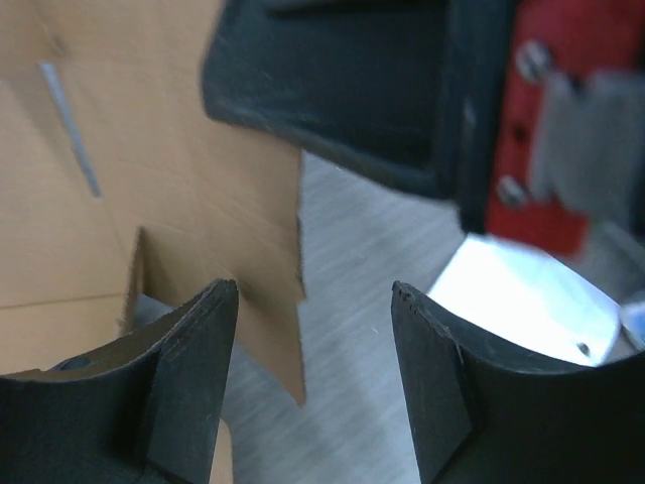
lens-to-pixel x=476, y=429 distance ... 0.073m
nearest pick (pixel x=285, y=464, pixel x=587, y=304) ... pixel x=285, y=464
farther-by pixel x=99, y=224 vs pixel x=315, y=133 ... 0.117m
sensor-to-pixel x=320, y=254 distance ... 0.254m
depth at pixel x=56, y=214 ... 0.183m
